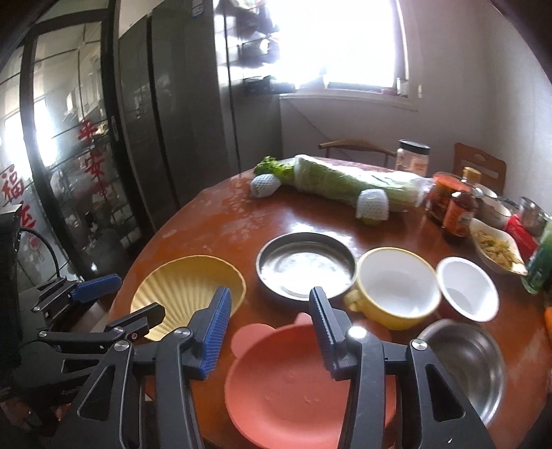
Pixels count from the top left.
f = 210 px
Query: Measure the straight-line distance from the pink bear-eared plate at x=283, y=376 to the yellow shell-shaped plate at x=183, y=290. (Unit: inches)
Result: 6.8 inches.
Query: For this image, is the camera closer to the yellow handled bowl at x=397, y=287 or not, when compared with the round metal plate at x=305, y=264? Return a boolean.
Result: True
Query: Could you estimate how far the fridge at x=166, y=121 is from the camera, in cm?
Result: 93.8 centimeters.
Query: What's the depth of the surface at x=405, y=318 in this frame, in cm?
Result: 17.0 centimeters.
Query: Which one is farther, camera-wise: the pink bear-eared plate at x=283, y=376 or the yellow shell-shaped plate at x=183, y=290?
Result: The yellow shell-shaped plate.
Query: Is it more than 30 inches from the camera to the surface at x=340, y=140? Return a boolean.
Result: True
